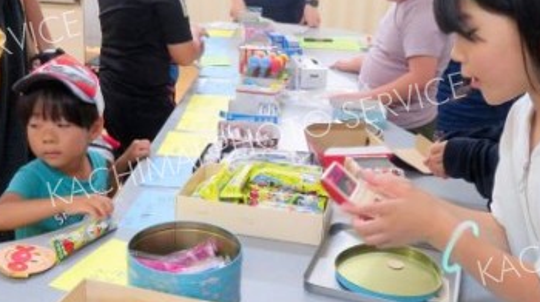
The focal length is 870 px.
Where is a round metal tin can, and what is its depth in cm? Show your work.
Position in the image: (187, 281)
Edge pixels: (128, 248), (239, 275)
Size in pixels = sqrt((239 - 128)^2 + (275 - 248)^2) = 114 px
Physical size: about 12.0 cm
Distance from the camera = focal length * physical size / size in pixels = 870 * 12.0 / 114 = 91.6 cm
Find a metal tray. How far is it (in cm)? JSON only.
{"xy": [335, 290], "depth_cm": 97.7}
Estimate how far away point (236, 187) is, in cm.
114.0
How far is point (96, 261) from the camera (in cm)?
102.6
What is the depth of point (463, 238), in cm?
93.1
